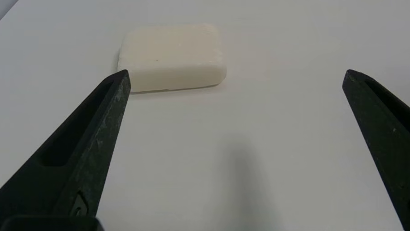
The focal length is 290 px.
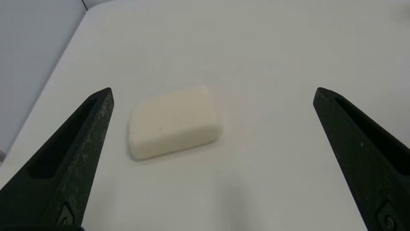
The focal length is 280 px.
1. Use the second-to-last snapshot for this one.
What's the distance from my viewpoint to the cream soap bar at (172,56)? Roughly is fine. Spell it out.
Twenty-three centimetres
